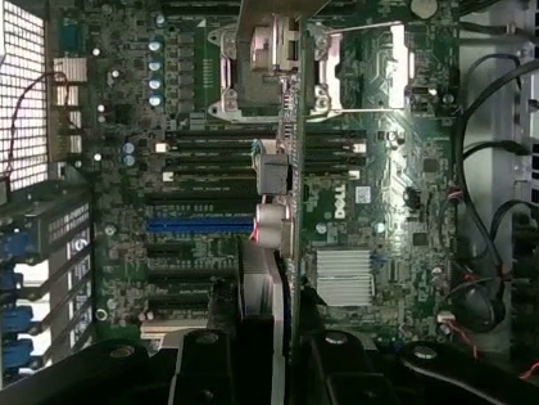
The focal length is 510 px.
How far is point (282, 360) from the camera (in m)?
0.122
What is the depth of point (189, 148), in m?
0.389
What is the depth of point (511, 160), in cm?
40.7
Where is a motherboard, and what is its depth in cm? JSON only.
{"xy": [172, 117], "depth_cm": 39.0}
